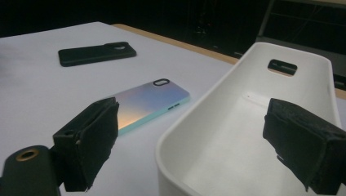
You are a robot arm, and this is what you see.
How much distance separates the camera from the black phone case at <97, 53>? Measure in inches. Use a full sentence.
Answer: The range from the camera to the black phone case at <97, 53> is 15.8 inches.
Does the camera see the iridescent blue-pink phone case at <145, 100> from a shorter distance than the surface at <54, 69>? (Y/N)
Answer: Y
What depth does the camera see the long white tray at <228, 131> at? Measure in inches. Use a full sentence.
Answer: The camera sees the long white tray at <228, 131> at a depth of 9.6 inches.
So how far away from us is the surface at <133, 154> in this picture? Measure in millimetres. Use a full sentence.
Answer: The surface at <133, 154> is at a depth of 206 millimetres.
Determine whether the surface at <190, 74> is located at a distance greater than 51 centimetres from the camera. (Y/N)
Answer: N
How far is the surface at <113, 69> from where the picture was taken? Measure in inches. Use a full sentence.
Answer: The surface at <113, 69> sits 14.6 inches from the camera.
